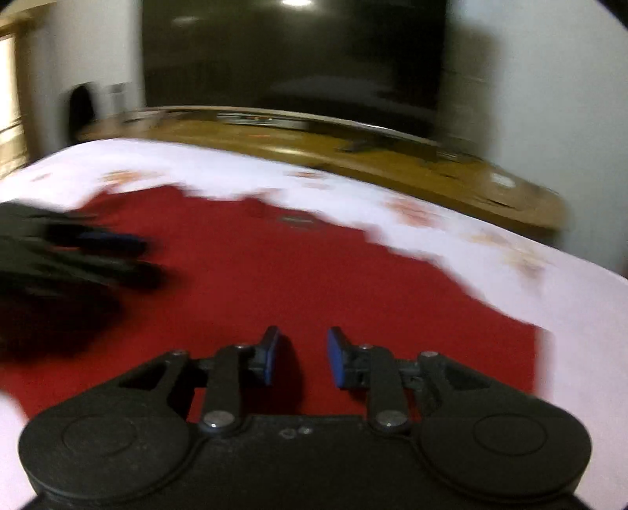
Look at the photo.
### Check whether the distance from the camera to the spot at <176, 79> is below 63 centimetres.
no

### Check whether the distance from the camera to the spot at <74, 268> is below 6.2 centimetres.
no

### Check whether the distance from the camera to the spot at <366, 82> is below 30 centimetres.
no

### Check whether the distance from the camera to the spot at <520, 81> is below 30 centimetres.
no

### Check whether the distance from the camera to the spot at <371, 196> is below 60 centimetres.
yes

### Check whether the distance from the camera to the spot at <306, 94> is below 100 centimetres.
yes

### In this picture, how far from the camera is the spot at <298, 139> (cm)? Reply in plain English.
From the viewpoint of this photo, the spot at <298, 139> is 76.6 centimetres away.

